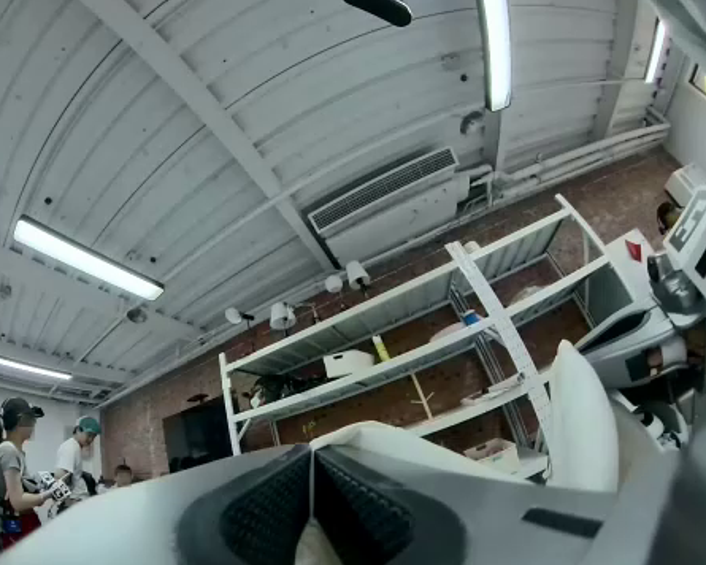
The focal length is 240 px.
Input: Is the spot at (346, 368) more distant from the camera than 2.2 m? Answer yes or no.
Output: no
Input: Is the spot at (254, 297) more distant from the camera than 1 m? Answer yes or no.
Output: yes
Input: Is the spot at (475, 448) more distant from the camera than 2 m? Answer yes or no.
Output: no
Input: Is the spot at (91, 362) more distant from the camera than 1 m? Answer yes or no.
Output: yes
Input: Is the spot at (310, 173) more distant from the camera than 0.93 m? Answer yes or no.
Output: yes
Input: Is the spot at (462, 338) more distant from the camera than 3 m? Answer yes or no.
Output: no
